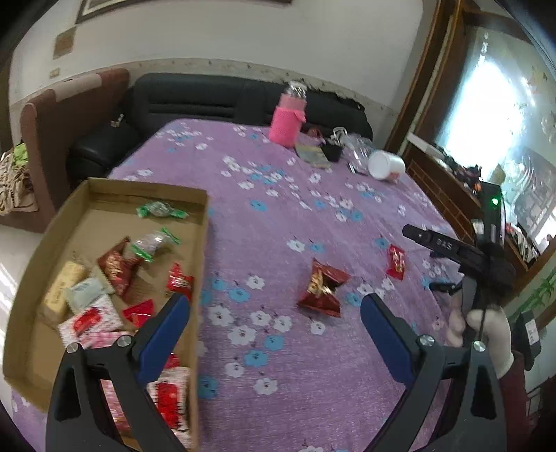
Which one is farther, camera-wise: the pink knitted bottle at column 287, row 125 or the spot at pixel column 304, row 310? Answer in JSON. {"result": "pink knitted bottle at column 287, row 125"}
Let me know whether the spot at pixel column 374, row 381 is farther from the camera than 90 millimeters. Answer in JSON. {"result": true}
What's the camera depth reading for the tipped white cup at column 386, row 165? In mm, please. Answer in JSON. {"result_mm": 532}
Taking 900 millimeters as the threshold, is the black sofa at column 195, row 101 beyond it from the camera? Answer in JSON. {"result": true}
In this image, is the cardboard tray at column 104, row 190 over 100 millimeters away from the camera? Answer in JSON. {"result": true}
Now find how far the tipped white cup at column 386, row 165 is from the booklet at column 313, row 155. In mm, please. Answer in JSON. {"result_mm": 216}
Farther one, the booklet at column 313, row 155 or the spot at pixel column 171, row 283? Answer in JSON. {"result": "booklet at column 313, row 155"}
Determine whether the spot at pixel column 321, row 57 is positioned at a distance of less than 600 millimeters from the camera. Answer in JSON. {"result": false}
